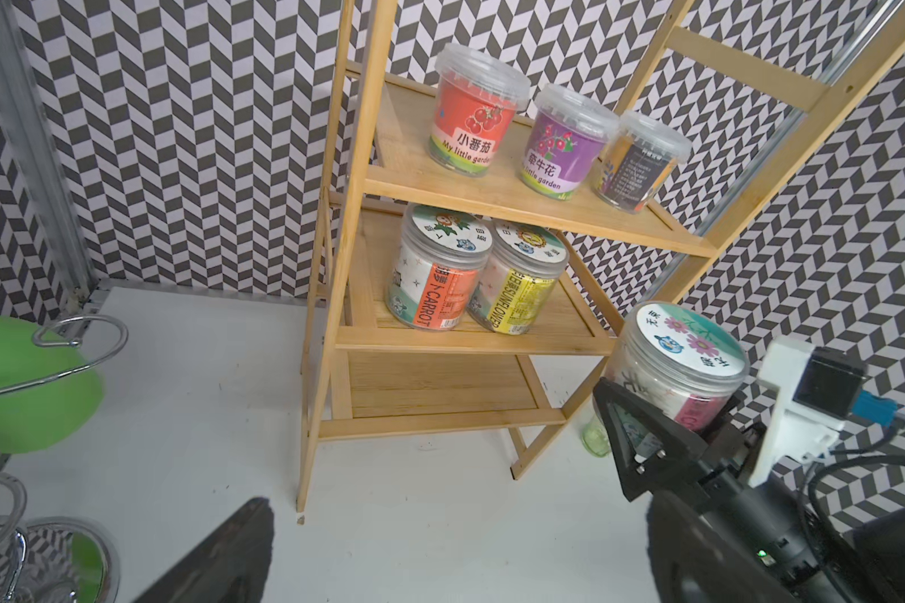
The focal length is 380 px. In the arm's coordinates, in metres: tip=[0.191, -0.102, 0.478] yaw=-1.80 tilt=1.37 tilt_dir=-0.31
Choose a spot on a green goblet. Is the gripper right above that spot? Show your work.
Green goblet: pixel (11, 376)
Going straight down, the gripper lands: below the image
Gap right in the image ≈ -0.260 m
Gap up in the image ≈ 0.140 m
Image right, in the arm's axes = (cos(yaw), sin(yaw)) = (cos(-1.80), sin(-1.80)) = (-0.227, -0.974)
Image up, in the arm's axes = (-sin(yaw), cos(yaw)) = (0.974, -0.227)
Move = gap right * image right + gap up * image up = -0.260 * (-0.227, -0.974) + 0.140 * (0.974, -0.227) = (0.195, 0.221) m
New position = tip + move = (0.191, -0.102) + (0.195, 0.221) = (0.386, 0.119) m
Distance to move = sqrt(0.195^2 + 0.221^2) = 0.295 m
Lined up (within 0.02 m)? 0.295 >= 0.02, so no
